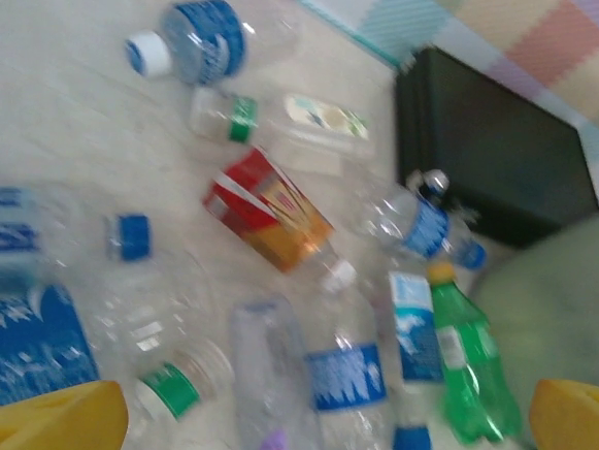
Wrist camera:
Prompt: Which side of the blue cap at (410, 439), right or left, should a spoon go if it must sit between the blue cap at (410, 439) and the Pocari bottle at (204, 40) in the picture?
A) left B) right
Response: A

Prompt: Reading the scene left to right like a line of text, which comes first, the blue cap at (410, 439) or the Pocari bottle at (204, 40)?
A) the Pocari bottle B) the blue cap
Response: A

